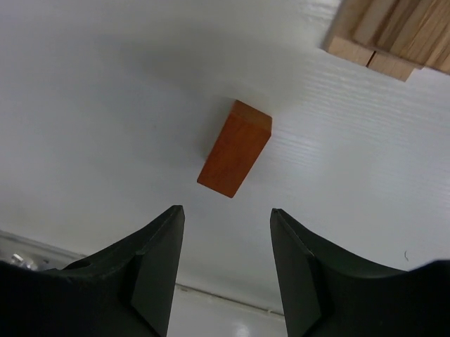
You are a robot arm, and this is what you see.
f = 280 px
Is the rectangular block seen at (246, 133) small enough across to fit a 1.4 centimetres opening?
no
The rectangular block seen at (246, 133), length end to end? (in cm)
Approximately 6.4 centimetres.
